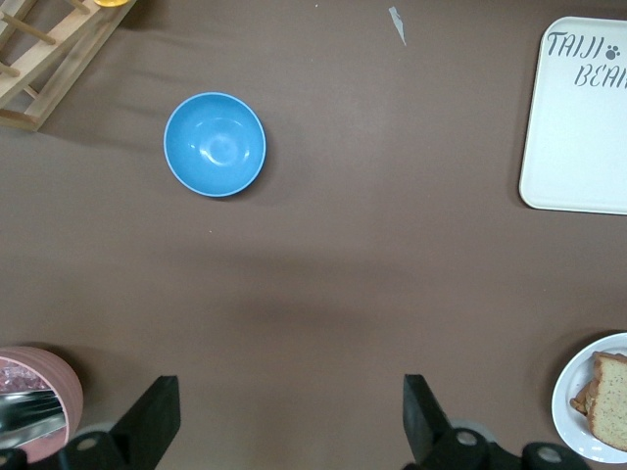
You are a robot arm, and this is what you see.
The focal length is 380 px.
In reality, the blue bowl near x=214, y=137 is 132 millimeters wide.
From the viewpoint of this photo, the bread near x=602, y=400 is 561 millimeters away.
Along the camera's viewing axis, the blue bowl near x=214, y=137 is 532 millimeters out.
